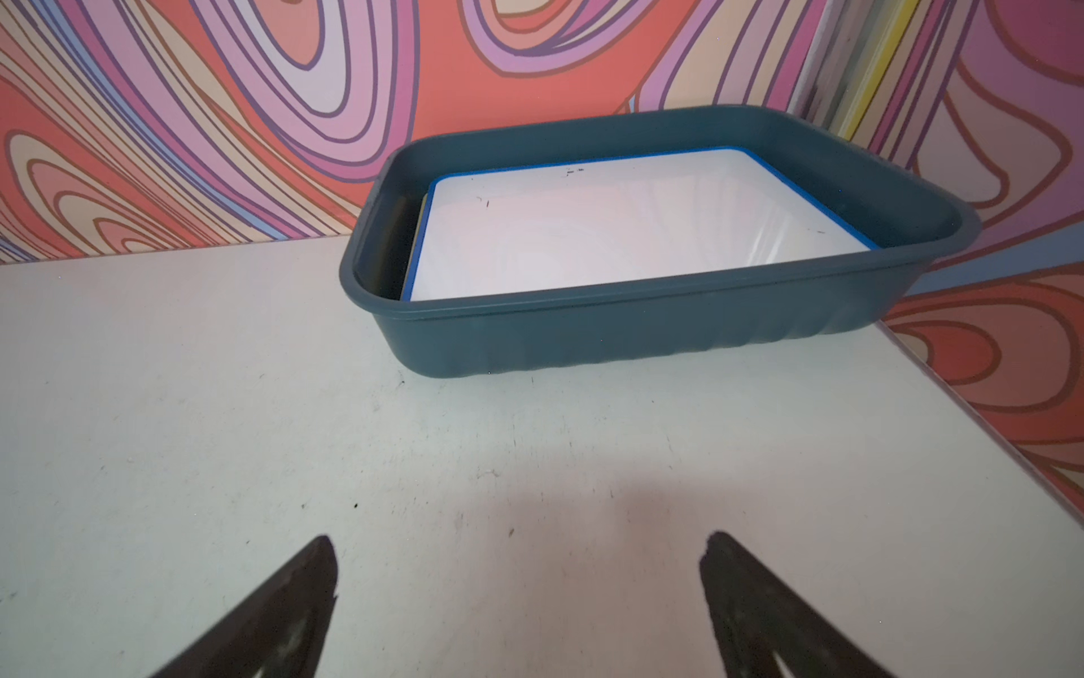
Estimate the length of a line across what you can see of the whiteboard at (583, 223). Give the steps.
Actual size ≈ 30.8 cm
Opposite edges: (415, 240), (813, 200)
Size in the image = √((813 − 415)² + (240 − 200)²) = 400 px
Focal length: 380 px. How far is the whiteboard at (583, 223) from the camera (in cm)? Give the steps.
Distance = focal length × actual size / size in the image = 380 × 30.8 / 400 = 29.3 cm
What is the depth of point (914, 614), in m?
0.149
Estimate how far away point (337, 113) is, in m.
0.361
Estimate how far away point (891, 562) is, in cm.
16.2
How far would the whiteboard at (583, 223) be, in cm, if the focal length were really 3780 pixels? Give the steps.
Distance = focal length × actual size / size in the image = 3780 × 30.8 / 400 = 291.1 cm
